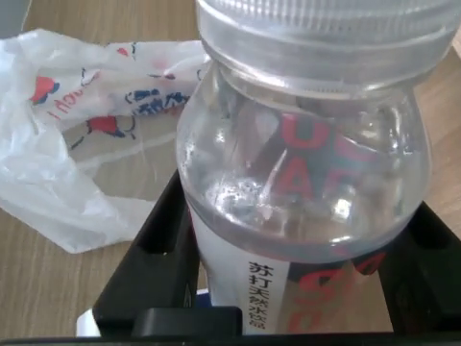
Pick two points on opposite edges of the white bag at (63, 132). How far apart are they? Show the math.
True size ≈ 16.5 cm
Edge pixels: (35, 228), (90, 44)
Size in pixels = √((90 − 35)² + (228 − 44)²) = 192 px
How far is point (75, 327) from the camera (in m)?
0.238
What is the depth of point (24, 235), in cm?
25.4
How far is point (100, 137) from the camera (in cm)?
32.9
